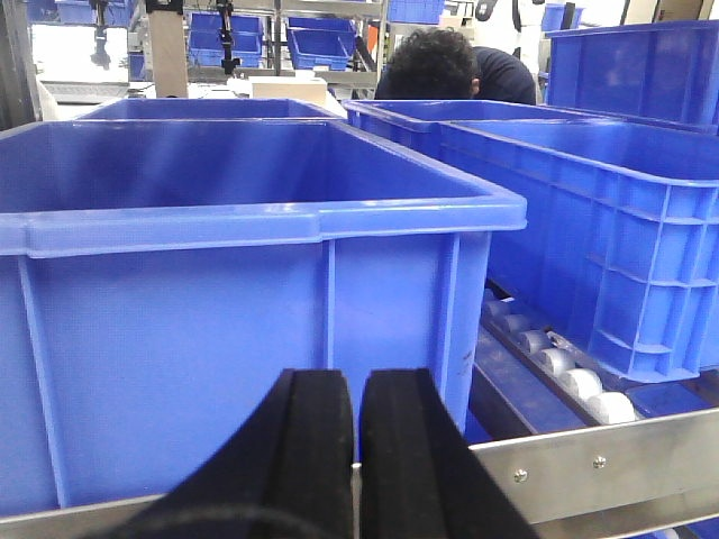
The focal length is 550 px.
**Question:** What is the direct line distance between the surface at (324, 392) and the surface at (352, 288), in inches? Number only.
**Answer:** 8.0

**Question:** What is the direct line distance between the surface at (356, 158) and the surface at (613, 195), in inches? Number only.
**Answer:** 9.1

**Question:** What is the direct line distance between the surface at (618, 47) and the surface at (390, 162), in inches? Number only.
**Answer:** 30.1

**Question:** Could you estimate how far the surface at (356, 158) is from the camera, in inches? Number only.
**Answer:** 21.6

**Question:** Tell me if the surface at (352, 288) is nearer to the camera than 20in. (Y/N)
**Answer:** Y

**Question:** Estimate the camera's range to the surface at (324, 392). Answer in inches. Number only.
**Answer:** 3.8

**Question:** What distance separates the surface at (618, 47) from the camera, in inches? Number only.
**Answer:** 39.5

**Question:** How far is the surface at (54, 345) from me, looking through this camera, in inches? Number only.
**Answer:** 10.6

